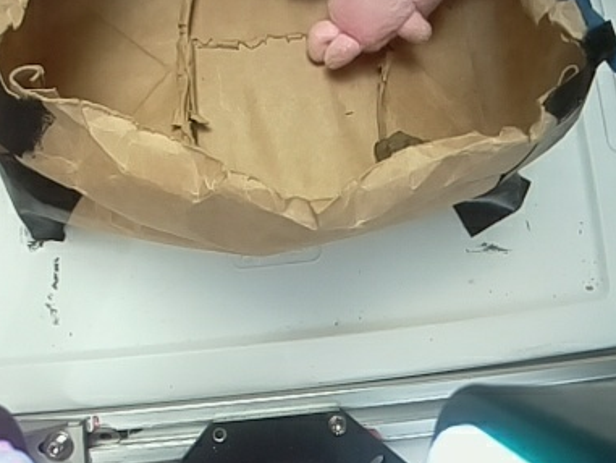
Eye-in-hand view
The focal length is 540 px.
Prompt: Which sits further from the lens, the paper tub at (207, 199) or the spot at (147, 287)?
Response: The spot at (147, 287) lies farther out.

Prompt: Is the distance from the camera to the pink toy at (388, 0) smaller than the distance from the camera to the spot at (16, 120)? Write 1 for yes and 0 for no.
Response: 0

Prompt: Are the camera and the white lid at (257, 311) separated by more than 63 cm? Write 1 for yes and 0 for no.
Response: 0

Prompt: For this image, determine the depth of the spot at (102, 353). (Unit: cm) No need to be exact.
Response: It's about 27 cm away.

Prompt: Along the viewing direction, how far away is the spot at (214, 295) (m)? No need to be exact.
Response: I'd say 0.28 m.

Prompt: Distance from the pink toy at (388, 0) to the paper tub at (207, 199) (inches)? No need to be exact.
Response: I get 6 in.

